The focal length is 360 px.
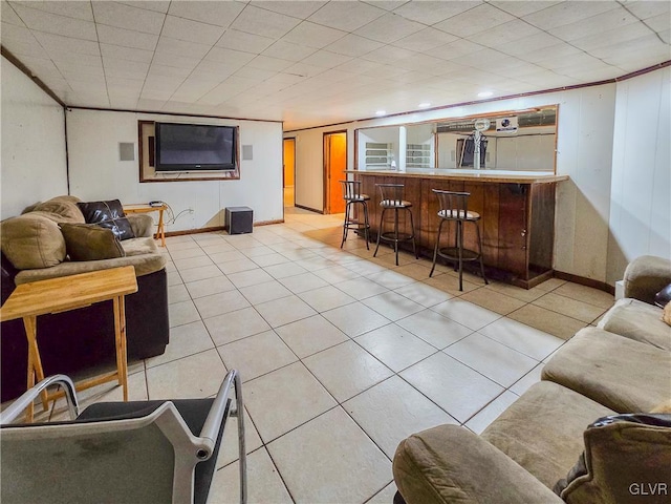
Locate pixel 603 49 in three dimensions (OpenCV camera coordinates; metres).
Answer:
(2.09, -1.57, 2.77)

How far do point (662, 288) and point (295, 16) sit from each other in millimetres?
2829

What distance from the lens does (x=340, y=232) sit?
693 cm

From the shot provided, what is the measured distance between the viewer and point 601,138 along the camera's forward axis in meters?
3.82

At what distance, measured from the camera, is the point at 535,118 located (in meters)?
4.76

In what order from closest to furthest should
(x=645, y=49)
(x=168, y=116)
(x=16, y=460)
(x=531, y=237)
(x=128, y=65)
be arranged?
(x=16, y=460)
(x=645, y=49)
(x=128, y=65)
(x=531, y=237)
(x=168, y=116)

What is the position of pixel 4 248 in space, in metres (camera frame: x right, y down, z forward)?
(-1.95, -0.02, 2.10)

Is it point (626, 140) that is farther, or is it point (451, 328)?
point (626, 140)

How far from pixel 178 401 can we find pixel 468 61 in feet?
11.1

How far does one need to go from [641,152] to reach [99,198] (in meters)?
7.37

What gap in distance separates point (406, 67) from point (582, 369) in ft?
9.63

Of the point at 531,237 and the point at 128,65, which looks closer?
the point at 128,65

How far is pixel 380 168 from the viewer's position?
8.00 metres

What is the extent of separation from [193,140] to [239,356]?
16.9 ft

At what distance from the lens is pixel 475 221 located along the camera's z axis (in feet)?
12.8

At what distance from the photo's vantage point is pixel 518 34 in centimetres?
249

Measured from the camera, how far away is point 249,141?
7301 mm

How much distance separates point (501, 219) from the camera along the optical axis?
4.02 m

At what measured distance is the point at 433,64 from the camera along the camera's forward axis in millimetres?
3258

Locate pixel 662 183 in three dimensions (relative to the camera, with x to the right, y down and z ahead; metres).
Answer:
(2.92, -0.61, 3.19)

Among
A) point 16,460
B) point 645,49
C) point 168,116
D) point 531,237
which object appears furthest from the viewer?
point 168,116

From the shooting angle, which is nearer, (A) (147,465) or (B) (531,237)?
(A) (147,465)

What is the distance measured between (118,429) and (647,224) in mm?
4335
